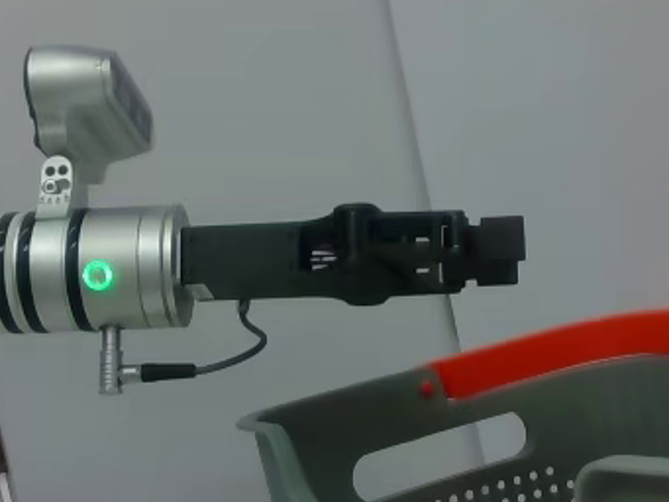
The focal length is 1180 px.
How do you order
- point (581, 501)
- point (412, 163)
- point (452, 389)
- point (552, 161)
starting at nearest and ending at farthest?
point (581, 501) < point (452, 389) < point (552, 161) < point (412, 163)

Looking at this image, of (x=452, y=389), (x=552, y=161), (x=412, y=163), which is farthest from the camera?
(x=412, y=163)

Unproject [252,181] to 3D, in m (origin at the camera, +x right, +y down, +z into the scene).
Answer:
(-0.059, -0.050, 0.856)

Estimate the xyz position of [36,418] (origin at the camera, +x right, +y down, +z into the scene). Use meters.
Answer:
(-0.202, 0.114, 0.789)

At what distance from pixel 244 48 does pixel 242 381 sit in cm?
24.0

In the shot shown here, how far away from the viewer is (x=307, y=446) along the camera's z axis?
1.989 feet

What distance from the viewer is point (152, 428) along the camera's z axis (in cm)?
81.9

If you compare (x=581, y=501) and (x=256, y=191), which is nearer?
(x=581, y=501)

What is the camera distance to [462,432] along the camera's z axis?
0.921 metres

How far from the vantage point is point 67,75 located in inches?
21.49

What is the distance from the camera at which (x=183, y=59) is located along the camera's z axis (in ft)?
2.755

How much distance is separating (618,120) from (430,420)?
22.0 cm

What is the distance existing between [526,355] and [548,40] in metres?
0.213

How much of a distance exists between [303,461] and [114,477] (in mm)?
248

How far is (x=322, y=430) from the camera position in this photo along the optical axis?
2.011ft

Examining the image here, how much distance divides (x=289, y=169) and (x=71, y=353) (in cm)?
20.7

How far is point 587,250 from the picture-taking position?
30.41 inches

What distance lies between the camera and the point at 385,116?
2.947 feet

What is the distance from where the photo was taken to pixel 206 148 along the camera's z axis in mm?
844

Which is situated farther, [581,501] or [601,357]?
[601,357]

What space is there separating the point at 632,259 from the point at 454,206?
6.79 inches

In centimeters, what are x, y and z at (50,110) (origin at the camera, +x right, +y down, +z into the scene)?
(-13.2, -6.6, 54.8)
